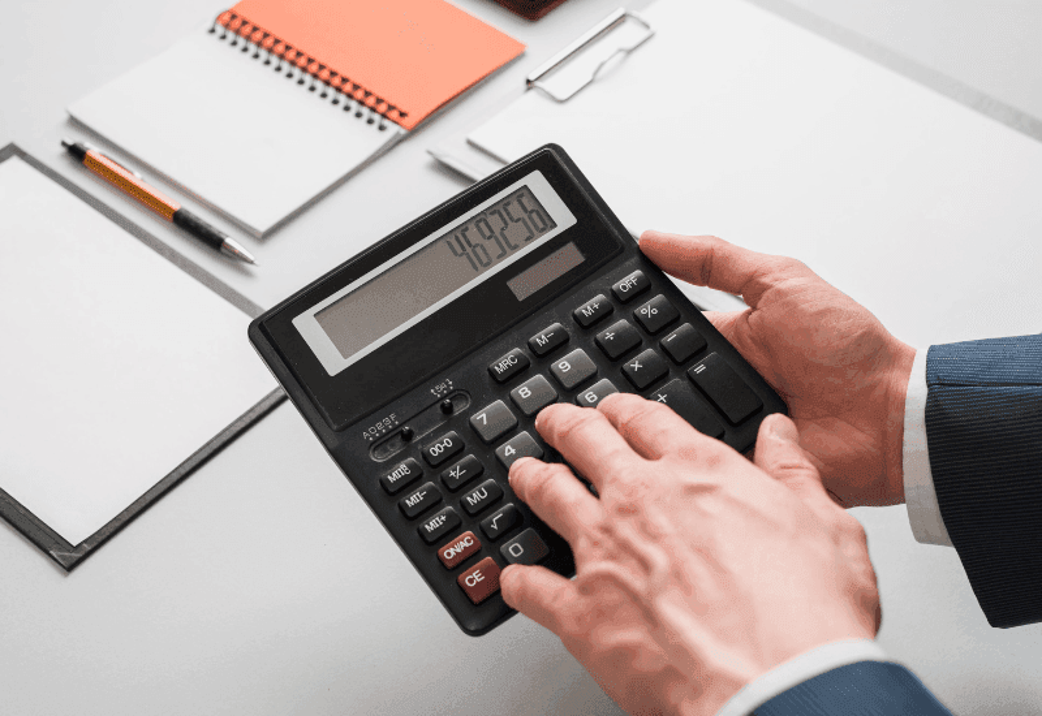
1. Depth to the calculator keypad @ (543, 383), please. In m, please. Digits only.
0.548
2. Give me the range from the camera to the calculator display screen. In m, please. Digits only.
0.562
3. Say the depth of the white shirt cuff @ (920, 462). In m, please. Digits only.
0.556
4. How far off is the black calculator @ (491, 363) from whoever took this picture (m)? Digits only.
0.554
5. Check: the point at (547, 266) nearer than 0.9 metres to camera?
Yes.
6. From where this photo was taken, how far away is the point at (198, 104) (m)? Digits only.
0.721
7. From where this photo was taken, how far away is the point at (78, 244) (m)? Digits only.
0.661
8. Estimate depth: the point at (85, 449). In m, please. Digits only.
0.591
